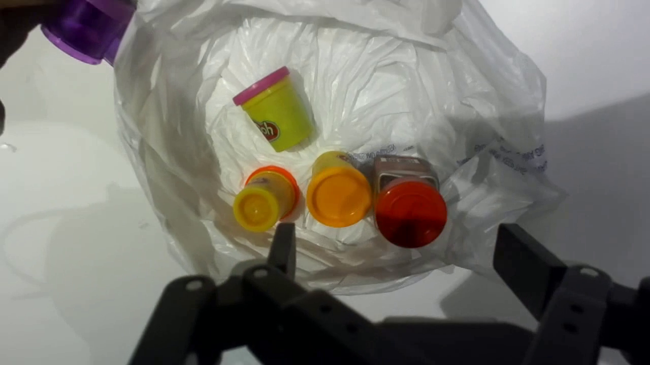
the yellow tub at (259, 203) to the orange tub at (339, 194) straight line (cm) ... 6.5
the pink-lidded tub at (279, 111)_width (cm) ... 4.2
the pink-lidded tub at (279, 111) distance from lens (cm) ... 28.6
